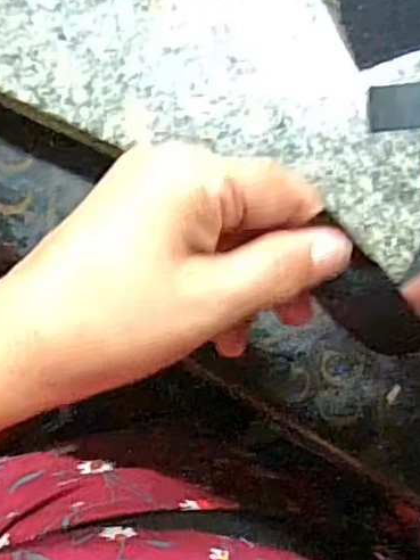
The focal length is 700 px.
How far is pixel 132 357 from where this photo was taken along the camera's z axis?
0.205 meters

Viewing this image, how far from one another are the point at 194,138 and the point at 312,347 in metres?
0.101

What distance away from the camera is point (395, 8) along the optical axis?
307 mm

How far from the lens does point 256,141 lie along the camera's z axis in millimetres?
296

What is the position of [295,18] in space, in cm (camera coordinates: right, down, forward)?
(3.3, -10.3, 30.6)

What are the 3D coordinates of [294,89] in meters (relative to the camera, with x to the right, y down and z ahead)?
(0.033, -0.075, 0.302)

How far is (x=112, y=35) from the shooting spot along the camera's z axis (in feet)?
0.957

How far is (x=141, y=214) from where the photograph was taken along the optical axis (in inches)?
8.27

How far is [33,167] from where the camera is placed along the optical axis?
30.1 cm

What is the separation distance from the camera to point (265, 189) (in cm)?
22.5

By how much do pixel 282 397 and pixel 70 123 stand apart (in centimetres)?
14.4

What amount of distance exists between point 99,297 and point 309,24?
16.5 cm

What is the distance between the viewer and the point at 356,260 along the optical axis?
23.9 cm

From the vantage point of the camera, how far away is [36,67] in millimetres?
285

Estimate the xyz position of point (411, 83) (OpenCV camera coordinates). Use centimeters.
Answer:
(8.1, -7.8, 30.9)
